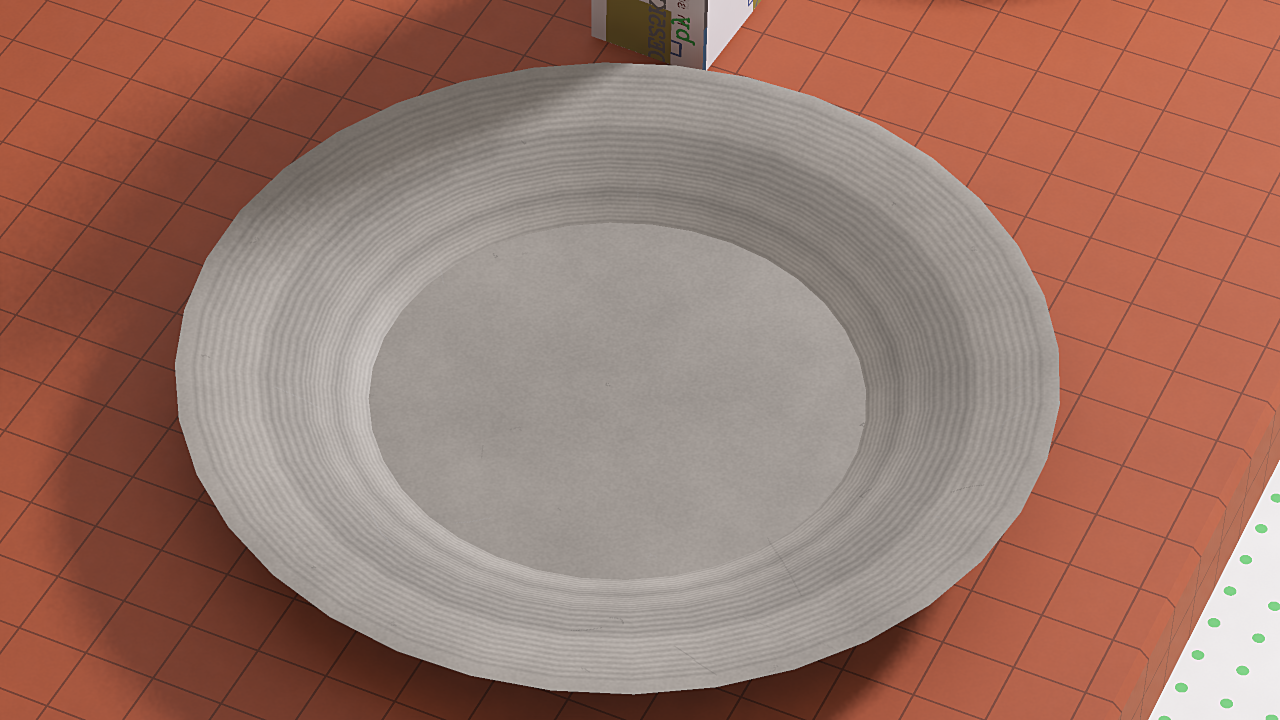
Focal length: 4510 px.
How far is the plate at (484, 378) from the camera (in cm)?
93.6
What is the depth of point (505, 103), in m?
0.998
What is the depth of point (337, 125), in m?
1.013
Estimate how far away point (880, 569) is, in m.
0.904
